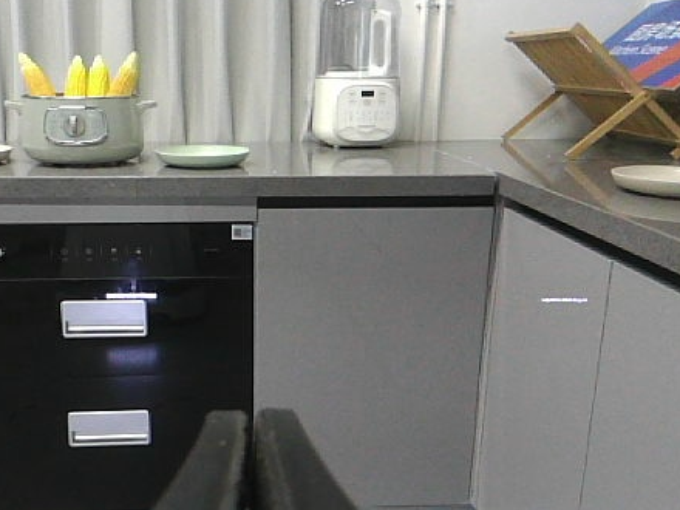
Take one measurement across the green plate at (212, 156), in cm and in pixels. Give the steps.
True size ≈ 17.8 cm
Endpoints: (158, 156), (246, 156)
Size in pixels = 246 − 158 = 88 px
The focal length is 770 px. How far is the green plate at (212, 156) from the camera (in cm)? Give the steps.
Depth = focal length × true size ÷ size in pixels = 770 × 17.8 ÷ 88 = 155.8 cm
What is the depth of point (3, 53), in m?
1.964
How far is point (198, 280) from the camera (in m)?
1.488
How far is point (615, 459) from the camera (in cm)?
105.5
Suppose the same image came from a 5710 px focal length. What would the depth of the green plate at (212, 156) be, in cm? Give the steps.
Depth = focal length × true size ÷ size in pixels = 5710 × 17.8 ÷ 88 = 1155.0 cm
